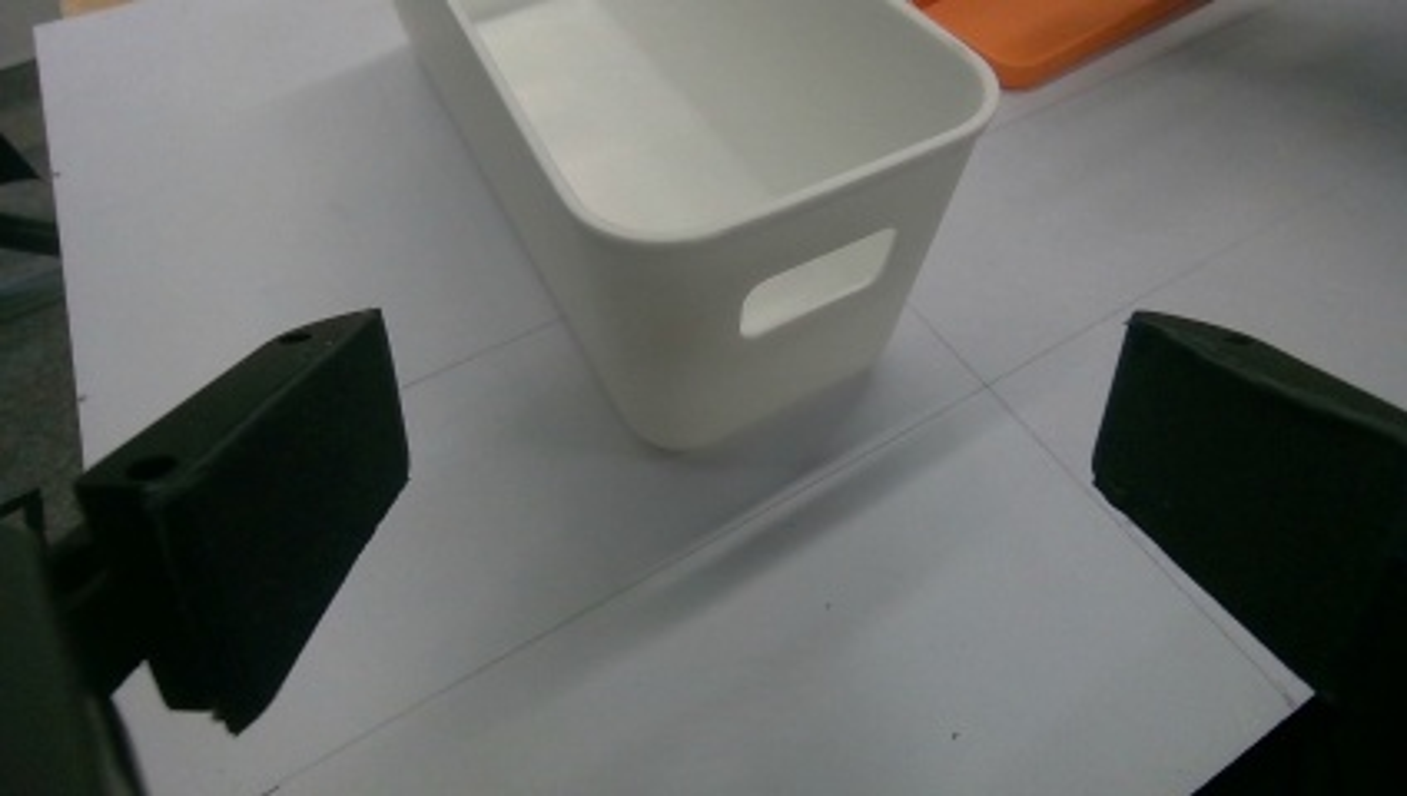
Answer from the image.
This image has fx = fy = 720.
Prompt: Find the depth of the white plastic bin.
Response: 26.4 cm

